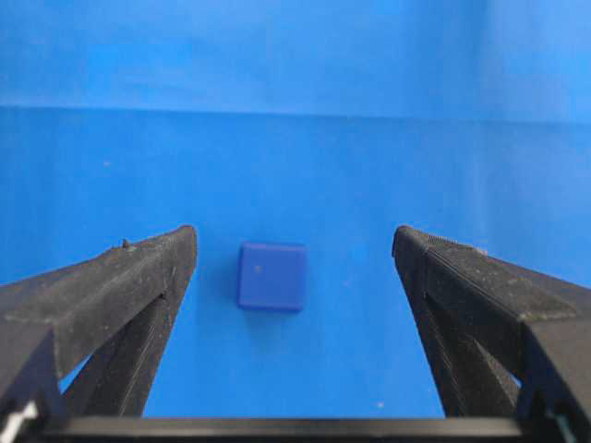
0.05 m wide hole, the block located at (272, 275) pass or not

Yes

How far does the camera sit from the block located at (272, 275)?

Maybe 33.7 cm.

